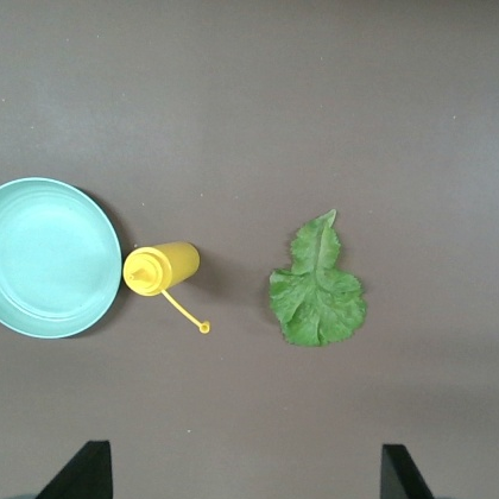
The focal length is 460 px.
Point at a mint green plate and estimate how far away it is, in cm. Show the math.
Position in the image: (42, 244)
Edge pixels: (42, 178), (42, 338)
Size in pixels = 338 - 178 = 160 px
Real size ≈ 19.8 cm
Depth = focal length · real size / size in pixels = 460 · 19.8 / 160 = 56.9 cm
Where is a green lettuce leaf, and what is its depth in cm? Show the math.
Position in the image: (319, 305)
Edge pixels: (296, 238), (332, 341)
Size in pixels = √((332 - 296)² + (341 - 238)²) = 109 px
Real size ≈ 13.8 cm
Depth = focal length · real size / size in pixels = 460 · 13.8 / 109 = 58.2 cm
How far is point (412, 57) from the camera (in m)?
0.54
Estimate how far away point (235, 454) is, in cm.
62.2
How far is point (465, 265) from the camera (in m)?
0.57
